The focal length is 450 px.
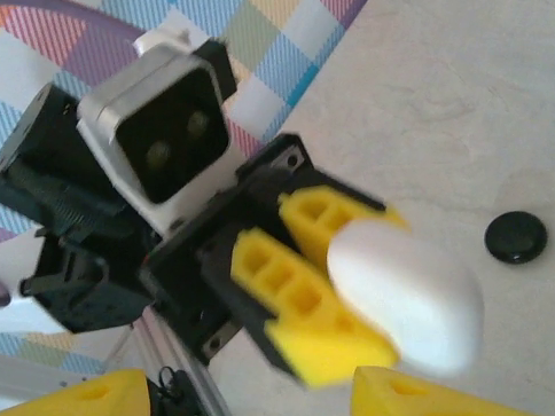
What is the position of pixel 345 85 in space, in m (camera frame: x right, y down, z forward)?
(0.104, -0.190, 0.714)

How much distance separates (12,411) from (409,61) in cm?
65.6

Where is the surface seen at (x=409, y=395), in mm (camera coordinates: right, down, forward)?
(23, 32, 78)

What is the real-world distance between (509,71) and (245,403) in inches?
19.36

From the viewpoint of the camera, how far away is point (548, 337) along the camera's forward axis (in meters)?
0.371

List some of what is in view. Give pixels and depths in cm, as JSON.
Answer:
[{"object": "case", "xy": [407, 290], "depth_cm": 11.8}]

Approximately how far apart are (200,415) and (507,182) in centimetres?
45.9

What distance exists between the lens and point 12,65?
60.6cm

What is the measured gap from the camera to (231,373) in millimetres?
594

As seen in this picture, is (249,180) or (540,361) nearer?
(249,180)

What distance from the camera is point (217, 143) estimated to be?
166 millimetres

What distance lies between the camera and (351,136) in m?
0.649

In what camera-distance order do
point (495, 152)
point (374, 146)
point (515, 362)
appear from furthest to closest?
point (374, 146) → point (495, 152) → point (515, 362)

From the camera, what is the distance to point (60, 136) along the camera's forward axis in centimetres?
20.5

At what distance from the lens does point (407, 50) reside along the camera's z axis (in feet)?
2.143

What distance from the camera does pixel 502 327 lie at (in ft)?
1.303

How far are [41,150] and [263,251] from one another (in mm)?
119
